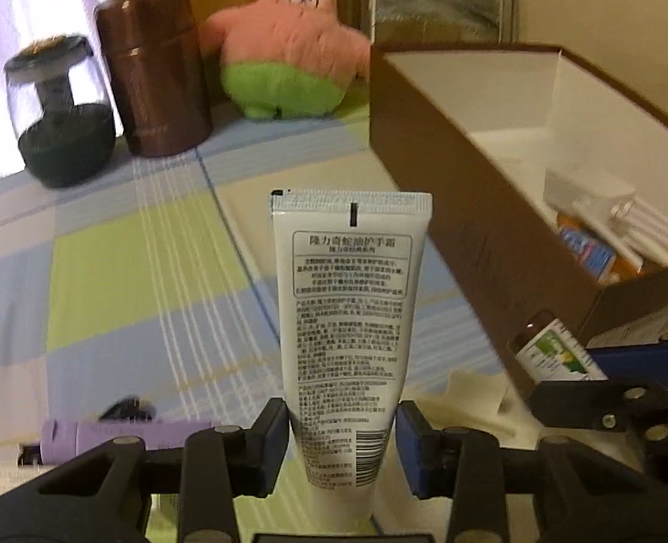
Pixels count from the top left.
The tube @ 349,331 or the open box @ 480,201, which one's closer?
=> The tube.
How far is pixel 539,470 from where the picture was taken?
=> Around 3.3 inches.
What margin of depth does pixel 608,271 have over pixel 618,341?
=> Around 3.4 inches.
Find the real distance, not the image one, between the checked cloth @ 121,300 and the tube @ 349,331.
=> Around 10.9 inches.
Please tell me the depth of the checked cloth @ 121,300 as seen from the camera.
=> Around 13.8 inches.
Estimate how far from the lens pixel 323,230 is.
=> Around 4.9 inches.
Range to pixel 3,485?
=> Around 7.7 inches.
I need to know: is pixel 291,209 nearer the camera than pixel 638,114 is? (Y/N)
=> Y.
